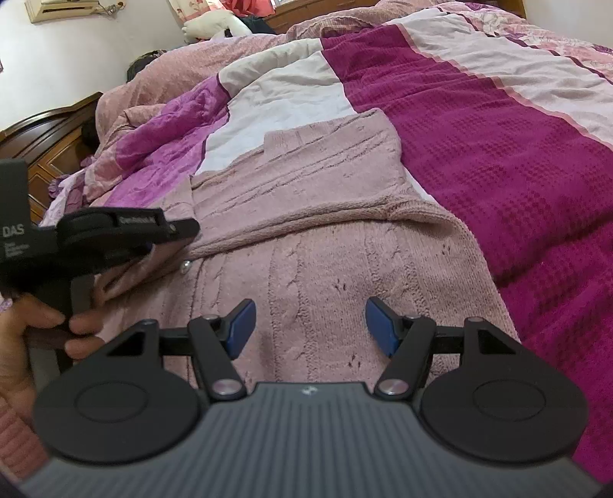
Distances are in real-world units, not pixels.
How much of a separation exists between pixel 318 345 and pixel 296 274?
0.053m

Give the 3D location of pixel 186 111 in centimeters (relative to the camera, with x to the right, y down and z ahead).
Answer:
(-33.8, -33.8, 66.9)

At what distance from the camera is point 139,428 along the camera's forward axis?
1.49 inches

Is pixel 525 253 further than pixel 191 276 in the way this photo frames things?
No

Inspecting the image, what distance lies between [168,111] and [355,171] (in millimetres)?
750

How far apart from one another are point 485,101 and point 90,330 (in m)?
0.439

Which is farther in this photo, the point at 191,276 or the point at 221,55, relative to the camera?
the point at 221,55

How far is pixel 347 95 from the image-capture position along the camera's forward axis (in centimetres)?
43.9

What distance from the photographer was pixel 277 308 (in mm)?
180

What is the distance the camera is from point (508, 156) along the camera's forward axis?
0.624ft

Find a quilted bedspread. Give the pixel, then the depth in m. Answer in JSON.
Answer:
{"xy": [498, 161], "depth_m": 0.193}

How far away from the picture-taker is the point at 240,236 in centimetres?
23.6

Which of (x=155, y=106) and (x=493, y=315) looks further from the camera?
(x=155, y=106)

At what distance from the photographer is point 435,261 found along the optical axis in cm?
15.2

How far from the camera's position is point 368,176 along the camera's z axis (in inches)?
9.34

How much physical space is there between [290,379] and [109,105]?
1.510 metres

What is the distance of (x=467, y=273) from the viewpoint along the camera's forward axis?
0.447 ft

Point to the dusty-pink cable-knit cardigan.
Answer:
(326, 245)

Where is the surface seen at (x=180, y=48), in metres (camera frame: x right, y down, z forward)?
(-0.593, -0.853, 0.991)
